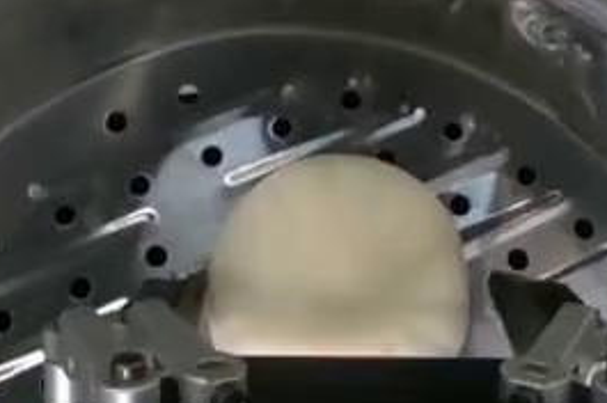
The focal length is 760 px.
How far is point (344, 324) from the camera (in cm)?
20.2
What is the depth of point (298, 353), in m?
0.210
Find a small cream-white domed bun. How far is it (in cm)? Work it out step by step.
Position in the image: (333, 257)
Edge pixels: (211, 255), (463, 255)
Apparent size = 463 - 211 = 252 px
True size: about 7.0 cm
Distance from the camera = focal length * true size / apparent size = 760 * 7.0 / 252 = 21.1 cm
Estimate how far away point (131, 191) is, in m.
0.240
